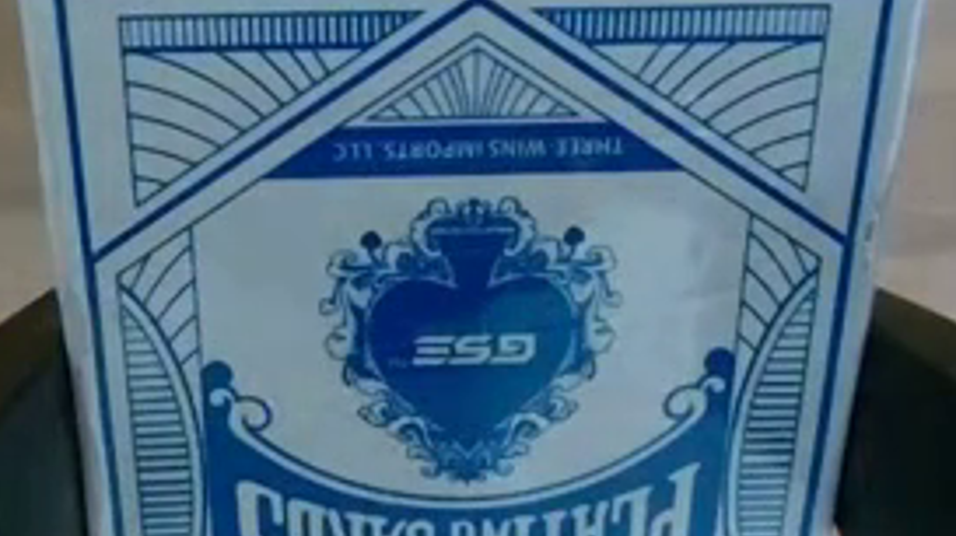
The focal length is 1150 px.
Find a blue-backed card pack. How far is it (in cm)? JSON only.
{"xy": [470, 141], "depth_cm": 8.3}
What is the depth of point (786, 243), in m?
0.087
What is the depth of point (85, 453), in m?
0.093
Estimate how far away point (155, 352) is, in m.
0.089
